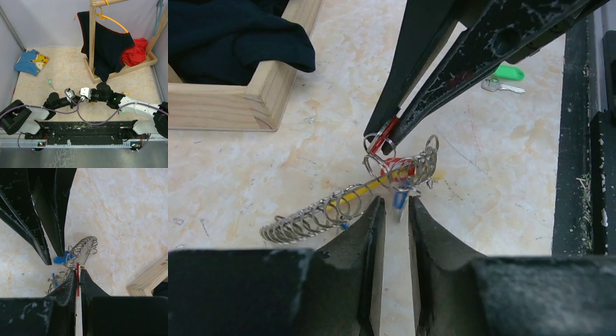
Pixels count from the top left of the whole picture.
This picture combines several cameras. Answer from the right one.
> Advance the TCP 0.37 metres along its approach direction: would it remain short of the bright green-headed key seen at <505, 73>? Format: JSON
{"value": false}
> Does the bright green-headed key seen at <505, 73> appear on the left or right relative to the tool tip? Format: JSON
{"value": "right"}
